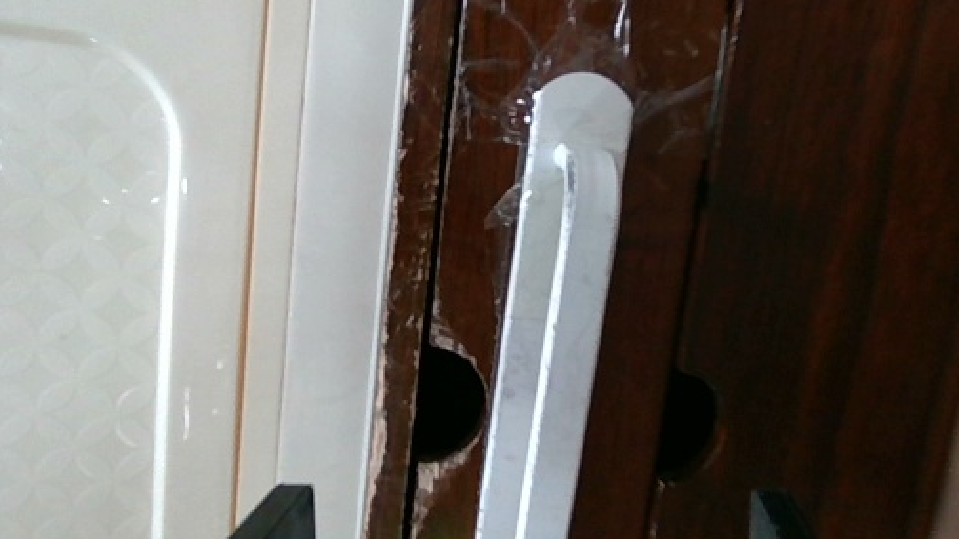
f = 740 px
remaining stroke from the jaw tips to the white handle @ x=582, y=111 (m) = 0.071
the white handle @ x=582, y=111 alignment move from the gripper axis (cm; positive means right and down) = 1.3, -7.6
